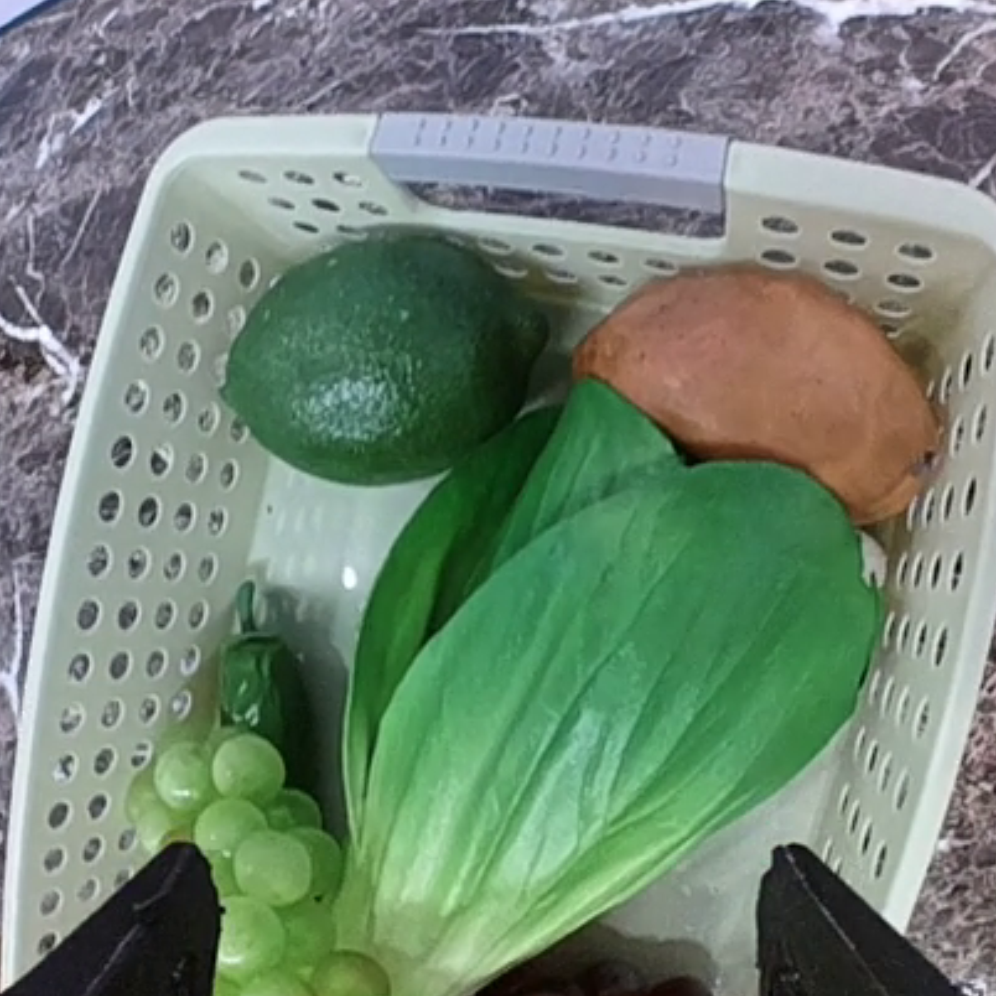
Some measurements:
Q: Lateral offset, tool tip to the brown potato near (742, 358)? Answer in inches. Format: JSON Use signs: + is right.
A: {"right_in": 2.1}
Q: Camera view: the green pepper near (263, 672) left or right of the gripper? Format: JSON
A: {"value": "left"}
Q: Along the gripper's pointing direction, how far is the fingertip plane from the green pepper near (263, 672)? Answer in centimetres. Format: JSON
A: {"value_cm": 12.4}
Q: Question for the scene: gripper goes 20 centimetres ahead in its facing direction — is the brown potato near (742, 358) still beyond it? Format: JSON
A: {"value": false}
